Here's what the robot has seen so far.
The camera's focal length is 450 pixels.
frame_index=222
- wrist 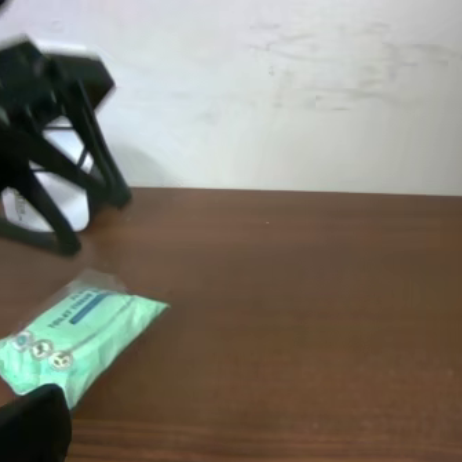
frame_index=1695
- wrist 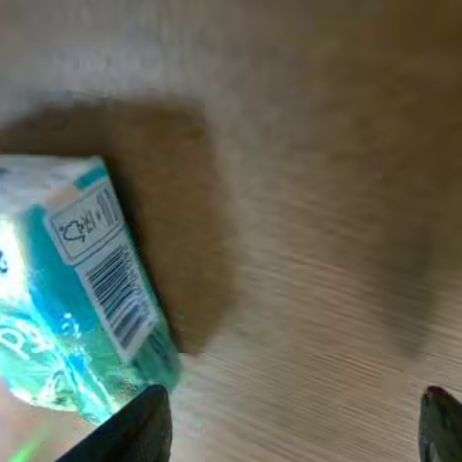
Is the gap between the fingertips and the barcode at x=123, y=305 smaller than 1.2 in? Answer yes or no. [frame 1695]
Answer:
No
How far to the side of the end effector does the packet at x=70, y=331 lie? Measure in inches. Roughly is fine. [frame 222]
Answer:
left by 6
